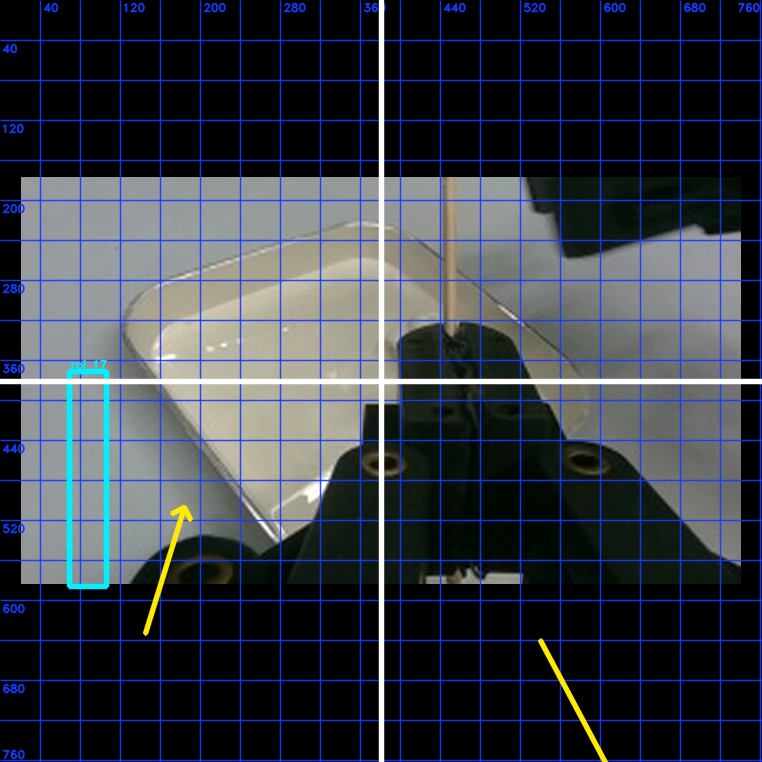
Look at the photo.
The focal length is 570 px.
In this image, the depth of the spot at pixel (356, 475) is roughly 7.0 centimetres.
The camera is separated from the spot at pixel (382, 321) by 26.4 centimetres.
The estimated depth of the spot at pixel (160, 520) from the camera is 18.5 centimetres.
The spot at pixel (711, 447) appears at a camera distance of 25.7 centimetres.
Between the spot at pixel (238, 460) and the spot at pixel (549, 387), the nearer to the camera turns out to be the spot at pixel (238, 460).
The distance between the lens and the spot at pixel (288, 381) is 23.0 centimetres.
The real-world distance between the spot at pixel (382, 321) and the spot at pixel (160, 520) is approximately 12.9 centimetres.
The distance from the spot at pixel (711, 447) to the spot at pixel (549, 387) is 8.2 centimetres.
